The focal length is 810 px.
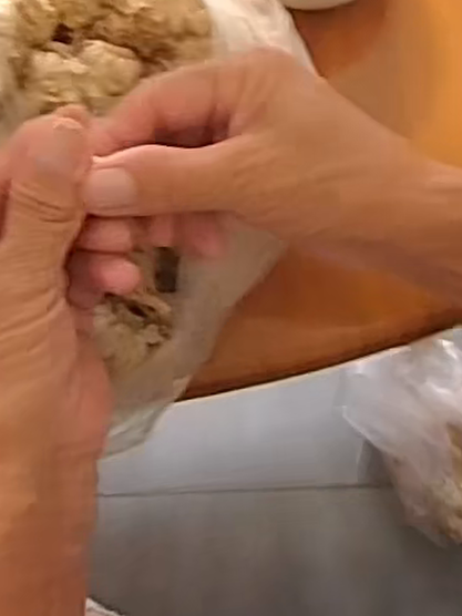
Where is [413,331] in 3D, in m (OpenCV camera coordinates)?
(0.090, 0.012, 0.393)

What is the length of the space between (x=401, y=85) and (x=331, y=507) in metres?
0.492

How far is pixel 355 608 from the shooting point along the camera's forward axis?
0.796 metres

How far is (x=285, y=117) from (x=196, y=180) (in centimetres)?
3.7

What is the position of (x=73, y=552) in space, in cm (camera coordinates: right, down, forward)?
(-5.5, 8.6, 29.3)

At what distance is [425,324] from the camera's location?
1.280ft

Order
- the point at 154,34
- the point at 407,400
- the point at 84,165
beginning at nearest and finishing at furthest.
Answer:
the point at 84,165 → the point at 154,34 → the point at 407,400

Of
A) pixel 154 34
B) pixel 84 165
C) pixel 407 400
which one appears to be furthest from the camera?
pixel 407 400

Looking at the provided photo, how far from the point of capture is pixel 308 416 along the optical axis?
0.793 metres

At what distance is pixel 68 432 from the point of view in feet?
0.923

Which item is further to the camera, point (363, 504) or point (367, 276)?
point (363, 504)

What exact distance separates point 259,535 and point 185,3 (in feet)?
1.908

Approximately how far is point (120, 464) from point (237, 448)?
0.372 ft

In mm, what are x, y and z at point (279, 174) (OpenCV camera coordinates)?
(17, -45, 272)

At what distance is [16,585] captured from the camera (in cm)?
27.2

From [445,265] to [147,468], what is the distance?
1.799 ft

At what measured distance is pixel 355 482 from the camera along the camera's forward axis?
0.794m

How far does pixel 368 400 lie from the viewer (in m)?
0.774

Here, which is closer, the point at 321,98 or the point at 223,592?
the point at 321,98

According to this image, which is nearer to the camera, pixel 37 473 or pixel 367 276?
pixel 37 473

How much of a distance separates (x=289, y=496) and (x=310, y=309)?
45.8 cm

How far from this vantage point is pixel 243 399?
0.793 metres

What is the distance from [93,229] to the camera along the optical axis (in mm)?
285
